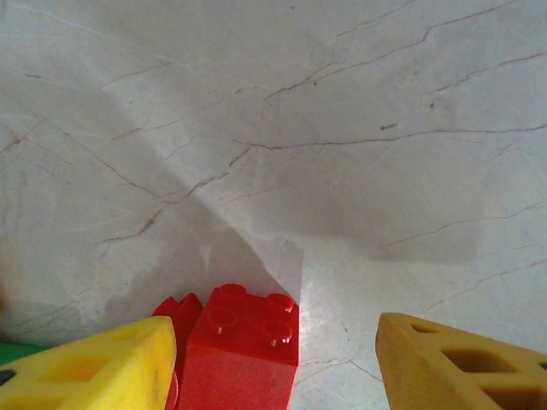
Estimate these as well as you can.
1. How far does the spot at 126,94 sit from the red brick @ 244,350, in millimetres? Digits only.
87
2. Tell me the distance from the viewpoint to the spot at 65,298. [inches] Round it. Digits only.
5
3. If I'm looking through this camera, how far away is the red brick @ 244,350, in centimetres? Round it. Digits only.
9
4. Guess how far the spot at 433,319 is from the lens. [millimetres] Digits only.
117
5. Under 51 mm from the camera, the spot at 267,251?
No
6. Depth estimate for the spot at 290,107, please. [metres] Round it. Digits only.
0.10
